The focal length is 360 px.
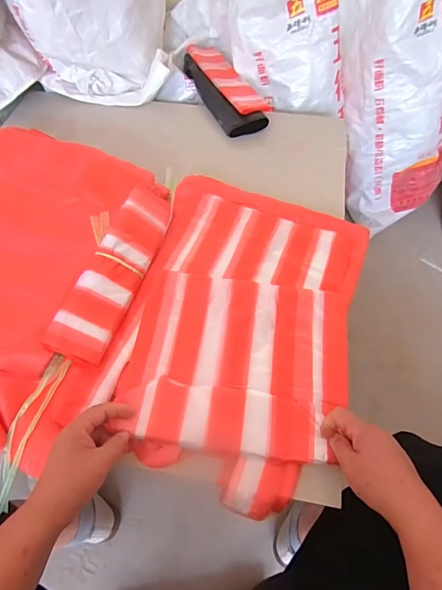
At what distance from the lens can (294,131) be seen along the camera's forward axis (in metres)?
0.79

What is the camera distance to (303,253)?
60.7 centimetres

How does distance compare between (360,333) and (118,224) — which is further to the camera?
(360,333)

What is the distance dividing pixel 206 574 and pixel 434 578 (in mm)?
557

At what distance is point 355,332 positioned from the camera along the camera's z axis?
3.341ft

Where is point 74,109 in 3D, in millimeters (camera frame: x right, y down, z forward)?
(-368, -467, 912)

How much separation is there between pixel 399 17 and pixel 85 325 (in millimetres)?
873

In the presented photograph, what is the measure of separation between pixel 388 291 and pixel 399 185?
0.31 m

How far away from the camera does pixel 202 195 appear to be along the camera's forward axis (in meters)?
0.67

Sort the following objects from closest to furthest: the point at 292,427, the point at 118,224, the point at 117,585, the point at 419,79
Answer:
1. the point at 292,427
2. the point at 118,224
3. the point at 117,585
4. the point at 419,79

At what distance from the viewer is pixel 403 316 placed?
1037 millimetres

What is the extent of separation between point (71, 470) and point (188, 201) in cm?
46.4

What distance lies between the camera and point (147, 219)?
24.43 inches

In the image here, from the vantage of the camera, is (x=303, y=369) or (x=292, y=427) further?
(x=303, y=369)

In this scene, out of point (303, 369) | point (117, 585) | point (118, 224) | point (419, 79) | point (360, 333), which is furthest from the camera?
point (360, 333)

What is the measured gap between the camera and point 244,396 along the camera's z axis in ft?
1.56

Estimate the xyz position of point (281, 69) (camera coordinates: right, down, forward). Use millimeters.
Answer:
(139, -514, 826)

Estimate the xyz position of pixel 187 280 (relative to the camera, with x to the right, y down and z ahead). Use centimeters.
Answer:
(-5.3, -2.3, 57.7)

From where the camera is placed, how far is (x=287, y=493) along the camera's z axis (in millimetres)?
442

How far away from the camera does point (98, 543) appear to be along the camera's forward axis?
76.6 centimetres

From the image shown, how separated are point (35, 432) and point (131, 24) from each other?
826 mm

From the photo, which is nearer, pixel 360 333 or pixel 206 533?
pixel 206 533

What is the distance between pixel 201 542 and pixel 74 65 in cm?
106.4
